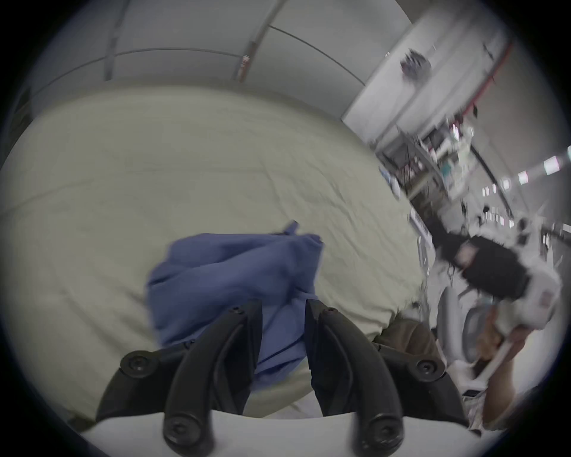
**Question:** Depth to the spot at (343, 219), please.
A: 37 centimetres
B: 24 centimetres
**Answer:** A

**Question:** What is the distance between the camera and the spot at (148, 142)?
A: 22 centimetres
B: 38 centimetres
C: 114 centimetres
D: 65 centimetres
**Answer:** A

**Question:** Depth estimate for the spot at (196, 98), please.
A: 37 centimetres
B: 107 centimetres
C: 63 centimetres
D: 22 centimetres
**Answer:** A

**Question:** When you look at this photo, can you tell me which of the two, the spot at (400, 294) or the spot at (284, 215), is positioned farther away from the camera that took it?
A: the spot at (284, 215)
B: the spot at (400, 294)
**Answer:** B

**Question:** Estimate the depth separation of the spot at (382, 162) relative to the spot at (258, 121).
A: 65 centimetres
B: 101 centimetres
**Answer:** B

